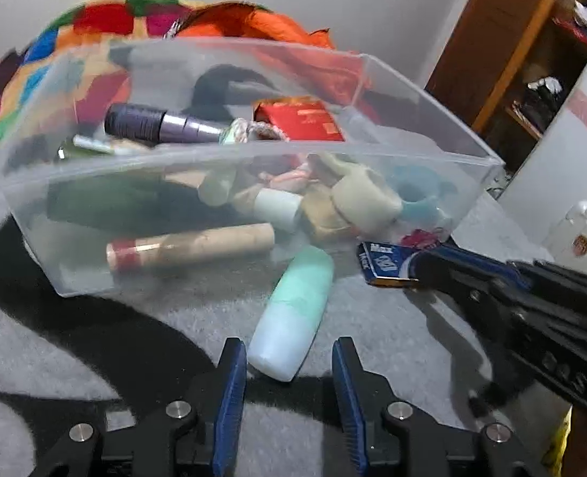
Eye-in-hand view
The camera is separated from the point at (168, 387) by 0.11 m.
The point at (207, 246) lies at roughly 0.14 m from the camera.
Between the point at (397, 312) and the point at (388, 240), the one closer to the camera is the point at (397, 312).
From the viewpoint of this photo, the point at (178, 411) is 0.07 m away.
The vector from the point at (207, 246) to the point at (168, 387) has a length of 0.06 m.
The z-distance from the camera to the point at (460, 91) is 1.91 m.
The range from the camera to the point at (457, 22) is 1.77 m.
